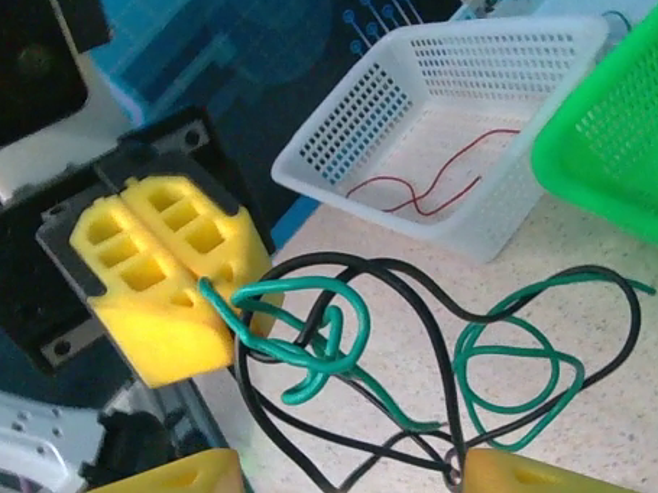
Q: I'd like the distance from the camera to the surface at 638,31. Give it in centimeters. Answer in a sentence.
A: The depth of the surface at 638,31 is 46.5 cm.
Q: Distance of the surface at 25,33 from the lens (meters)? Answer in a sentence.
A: From where the picture was taken, the surface at 25,33 is about 0.155 m away.
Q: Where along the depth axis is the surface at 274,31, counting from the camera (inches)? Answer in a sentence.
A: The surface at 274,31 lies at roughly 31.0 in from the camera.
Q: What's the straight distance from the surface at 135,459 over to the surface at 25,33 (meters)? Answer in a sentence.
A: Measured in 3D, the distance from the surface at 135,459 to the surface at 25,33 is 0.430 m.
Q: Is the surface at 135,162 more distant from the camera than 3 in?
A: yes
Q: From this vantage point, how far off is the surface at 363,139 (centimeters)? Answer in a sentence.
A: Measured from the camera, the surface at 363,139 is 77.2 cm away.
